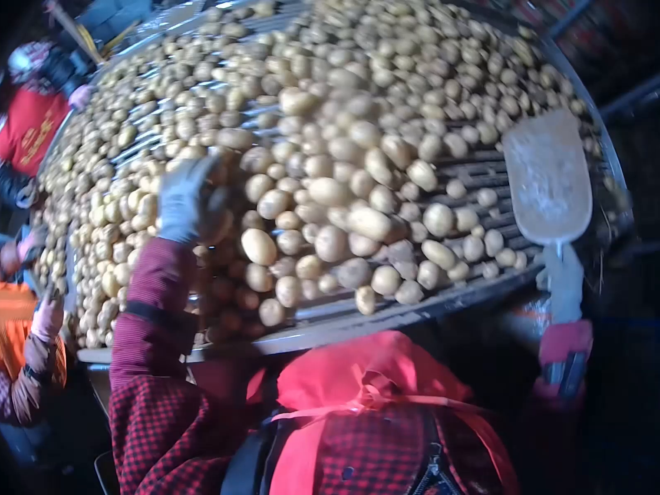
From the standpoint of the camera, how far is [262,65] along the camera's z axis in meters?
0.430

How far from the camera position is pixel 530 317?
2.728 feet

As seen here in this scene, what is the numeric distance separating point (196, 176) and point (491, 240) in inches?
21.36

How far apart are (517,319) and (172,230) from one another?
125.0cm

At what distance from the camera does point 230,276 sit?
418 millimetres

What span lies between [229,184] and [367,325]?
32.2 cm

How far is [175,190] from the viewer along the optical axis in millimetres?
337

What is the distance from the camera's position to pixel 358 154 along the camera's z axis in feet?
1.369

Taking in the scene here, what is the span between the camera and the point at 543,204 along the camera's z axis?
354mm

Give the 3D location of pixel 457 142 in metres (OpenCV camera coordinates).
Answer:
(0.264, -0.223, 0.452)

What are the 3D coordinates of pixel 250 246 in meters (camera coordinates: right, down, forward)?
(-0.126, -0.001, 0.390)

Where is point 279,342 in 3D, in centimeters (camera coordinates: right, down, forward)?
(-8.1, 14.8, 37.6)

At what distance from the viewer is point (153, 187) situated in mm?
395

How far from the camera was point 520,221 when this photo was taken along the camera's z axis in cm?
38.6

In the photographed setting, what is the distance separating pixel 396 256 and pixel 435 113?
1.098ft

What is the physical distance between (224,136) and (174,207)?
185 millimetres

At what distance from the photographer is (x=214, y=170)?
0.387 m

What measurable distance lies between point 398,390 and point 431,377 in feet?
0.180
